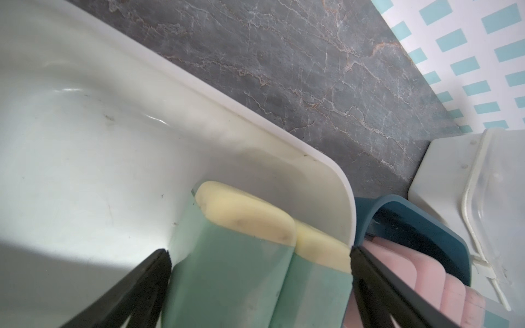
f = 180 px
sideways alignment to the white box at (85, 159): Left: 11.5 cm
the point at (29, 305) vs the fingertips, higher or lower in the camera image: Lower
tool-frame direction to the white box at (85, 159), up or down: Up
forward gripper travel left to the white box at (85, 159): 4.5 cm
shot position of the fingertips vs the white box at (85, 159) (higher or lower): Lower
